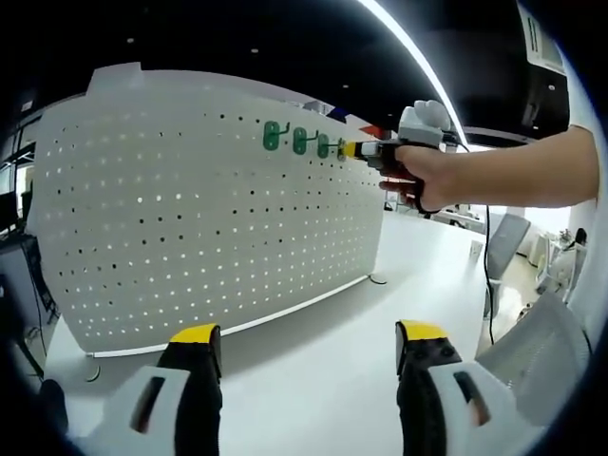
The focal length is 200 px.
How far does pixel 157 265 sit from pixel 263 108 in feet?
0.846

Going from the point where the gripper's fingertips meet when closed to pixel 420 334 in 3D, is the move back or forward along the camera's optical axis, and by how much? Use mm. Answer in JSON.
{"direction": "back", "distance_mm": 41}

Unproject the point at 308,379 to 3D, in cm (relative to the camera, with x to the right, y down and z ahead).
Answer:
(0.2, 20.5, 22.6)

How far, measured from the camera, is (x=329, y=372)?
0.239 meters

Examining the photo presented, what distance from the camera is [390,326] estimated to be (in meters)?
0.341

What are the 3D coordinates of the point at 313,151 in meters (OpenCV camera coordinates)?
(0.010, -0.135, 0.319)

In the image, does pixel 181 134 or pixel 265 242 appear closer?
pixel 181 134

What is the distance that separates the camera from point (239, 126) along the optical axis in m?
0.231

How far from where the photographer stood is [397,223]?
53.77 inches

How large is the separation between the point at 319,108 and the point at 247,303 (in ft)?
9.964

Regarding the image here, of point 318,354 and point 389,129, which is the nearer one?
point 318,354

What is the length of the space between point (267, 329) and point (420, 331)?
0.979 ft

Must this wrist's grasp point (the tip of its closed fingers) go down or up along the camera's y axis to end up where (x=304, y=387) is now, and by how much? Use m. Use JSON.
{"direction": "down", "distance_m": 0.158}

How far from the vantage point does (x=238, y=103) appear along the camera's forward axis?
219 mm

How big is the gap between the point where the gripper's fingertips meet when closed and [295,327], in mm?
247

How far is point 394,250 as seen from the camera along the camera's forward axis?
79.3cm

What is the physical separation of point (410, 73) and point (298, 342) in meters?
3.610

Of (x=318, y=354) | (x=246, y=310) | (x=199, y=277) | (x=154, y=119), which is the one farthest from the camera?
(x=246, y=310)

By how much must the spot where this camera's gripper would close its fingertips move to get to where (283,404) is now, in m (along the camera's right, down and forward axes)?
(-0.027, 0.165, 0.058)

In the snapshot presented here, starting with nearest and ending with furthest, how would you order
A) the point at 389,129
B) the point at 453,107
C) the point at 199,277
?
the point at 199,277 < the point at 453,107 < the point at 389,129

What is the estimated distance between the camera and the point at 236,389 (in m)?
0.195

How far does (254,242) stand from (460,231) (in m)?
1.719

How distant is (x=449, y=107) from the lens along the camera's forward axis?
2.303 metres

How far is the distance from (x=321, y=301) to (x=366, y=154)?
0.313 metres

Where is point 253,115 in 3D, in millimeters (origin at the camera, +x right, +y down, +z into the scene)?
(-74, -161, 237)

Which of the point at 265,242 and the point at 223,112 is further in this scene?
the point at 265,242

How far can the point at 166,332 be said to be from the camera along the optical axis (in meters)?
0.224
